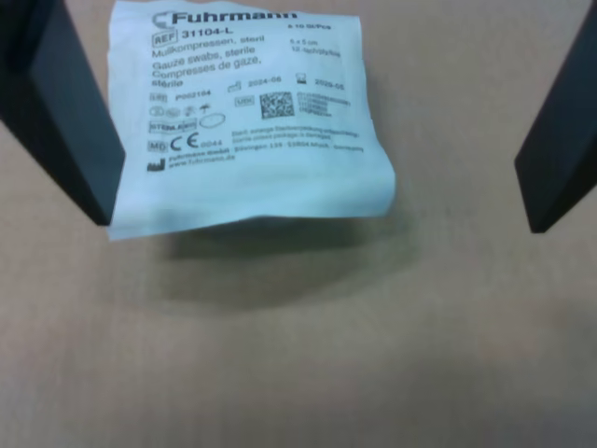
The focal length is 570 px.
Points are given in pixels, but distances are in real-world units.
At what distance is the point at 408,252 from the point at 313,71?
5.5 cm

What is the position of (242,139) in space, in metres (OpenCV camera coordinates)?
(-0.015, -0.021, 0.143)

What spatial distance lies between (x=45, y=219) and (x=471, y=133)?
0.13 metres

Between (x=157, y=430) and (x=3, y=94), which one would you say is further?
(x=157, y=430)

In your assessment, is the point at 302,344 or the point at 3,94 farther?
the point at 302,344

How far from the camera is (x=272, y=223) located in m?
0.16

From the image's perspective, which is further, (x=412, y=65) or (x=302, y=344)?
(x=412, y=65)

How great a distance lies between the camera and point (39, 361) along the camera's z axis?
0.14m

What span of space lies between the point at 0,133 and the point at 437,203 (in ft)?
0.45

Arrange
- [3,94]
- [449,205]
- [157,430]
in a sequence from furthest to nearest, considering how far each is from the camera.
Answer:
[449,205], [157,430], [3,94]

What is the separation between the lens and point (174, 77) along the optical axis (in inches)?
6.07

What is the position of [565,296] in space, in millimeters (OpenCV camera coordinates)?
(69, 19, 151)

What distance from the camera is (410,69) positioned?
0.19 metres

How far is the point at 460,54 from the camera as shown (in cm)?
19.4

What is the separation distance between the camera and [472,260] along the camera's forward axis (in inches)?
6.17

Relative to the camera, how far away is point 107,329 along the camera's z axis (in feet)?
0.49

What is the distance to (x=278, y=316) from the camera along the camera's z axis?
0.15 metres

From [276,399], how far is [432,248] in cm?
5.8

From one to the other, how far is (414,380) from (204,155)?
0.07 m

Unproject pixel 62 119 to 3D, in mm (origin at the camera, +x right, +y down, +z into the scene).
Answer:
(-37, -16, 91)

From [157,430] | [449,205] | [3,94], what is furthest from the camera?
[449,205]

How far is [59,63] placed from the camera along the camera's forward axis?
9.0 cm

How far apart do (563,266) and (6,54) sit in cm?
13.9
